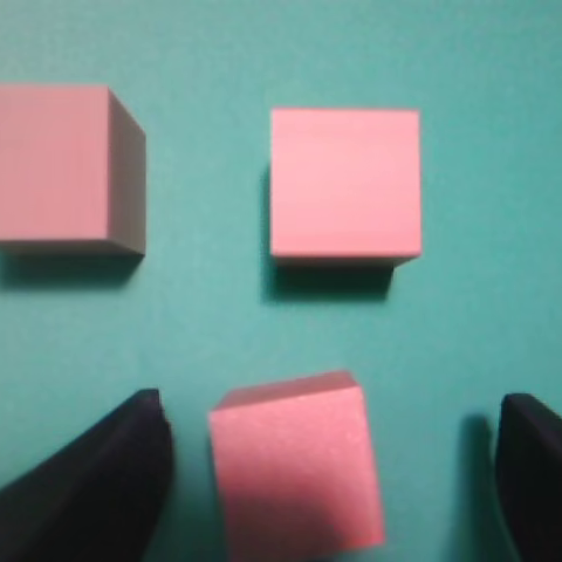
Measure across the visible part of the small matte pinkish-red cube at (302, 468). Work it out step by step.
True size ~ 2.9 cm
Opposite edges: (218, 483), (373, 457)
Size in pixels = sqrt((373 - 218)**2 + (483 - 457)**2) = 157 px
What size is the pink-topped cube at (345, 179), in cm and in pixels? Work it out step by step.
True size ~ 3.1 cm
Opposite edges: (345, 109), (345, 260)
Size in pixels = 260 - 109 = 151 px
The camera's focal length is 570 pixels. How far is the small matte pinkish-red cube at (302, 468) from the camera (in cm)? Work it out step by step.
Depth = focal length * true size / size in pixels = 570 * 2.9 / 157 = 10.5 cm
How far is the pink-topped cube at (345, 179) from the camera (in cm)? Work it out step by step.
Depth = focal length * true size / size in pixels = 570 * 3.1 / 151 = 11.7 cm
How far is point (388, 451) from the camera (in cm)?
14.2
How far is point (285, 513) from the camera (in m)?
0.11
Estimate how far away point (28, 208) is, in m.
0.11
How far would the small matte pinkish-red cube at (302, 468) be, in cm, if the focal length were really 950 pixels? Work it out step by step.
Depth = focal length * true size / size in pixels = 950 * 2.9 / 157 = 17.5 cm
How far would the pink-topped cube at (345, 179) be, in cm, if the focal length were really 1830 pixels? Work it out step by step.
Depth = focal length * true size / size in pixels = 1830 * 3.1 / 151 = 37.6 cm
